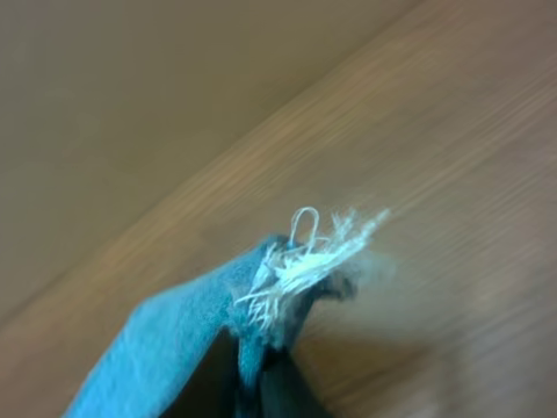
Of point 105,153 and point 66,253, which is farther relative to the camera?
point 66,253

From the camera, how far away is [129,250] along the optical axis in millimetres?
405

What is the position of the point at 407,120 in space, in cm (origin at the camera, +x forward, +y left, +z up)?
(33.8, -11.2, 7.7)

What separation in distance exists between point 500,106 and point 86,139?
0.345 meters

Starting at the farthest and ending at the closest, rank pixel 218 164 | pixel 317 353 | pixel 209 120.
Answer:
pixel 218 164 > pixel 209 120 > pixel 317 353

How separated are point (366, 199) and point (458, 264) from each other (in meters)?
0.086

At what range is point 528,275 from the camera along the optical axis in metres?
0.262

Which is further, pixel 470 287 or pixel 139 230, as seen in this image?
pixel 139 230

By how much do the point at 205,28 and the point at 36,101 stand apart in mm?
144

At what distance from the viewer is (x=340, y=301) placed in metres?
0.301

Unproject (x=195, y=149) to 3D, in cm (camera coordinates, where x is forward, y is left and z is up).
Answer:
(38.8, 8.7, 6.2)

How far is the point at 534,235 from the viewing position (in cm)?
27.0

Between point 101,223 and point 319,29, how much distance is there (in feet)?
0.985

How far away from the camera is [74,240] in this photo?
1.311 ft

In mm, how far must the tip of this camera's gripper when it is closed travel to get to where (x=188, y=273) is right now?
283

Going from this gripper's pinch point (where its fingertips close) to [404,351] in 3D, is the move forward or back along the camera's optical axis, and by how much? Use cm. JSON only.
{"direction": "forward", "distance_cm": 17.7}

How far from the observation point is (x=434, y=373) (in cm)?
26.1

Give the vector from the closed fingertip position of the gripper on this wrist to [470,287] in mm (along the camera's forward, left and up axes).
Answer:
(178, -141, -20)

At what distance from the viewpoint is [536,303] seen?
0.255m

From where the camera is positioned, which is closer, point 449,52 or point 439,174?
point 439,174

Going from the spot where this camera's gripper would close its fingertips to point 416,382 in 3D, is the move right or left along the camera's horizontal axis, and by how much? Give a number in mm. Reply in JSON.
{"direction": "right", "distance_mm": 101}

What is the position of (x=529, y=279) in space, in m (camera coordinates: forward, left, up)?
(0.262, -0.165, -0.046)

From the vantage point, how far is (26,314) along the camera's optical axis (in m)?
0.432

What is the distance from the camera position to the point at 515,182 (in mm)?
286

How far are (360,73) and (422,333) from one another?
0.798ft

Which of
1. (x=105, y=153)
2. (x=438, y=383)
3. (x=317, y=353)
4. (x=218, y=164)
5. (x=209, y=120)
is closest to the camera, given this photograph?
(x=438, y=383)

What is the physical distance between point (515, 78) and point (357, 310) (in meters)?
0.224
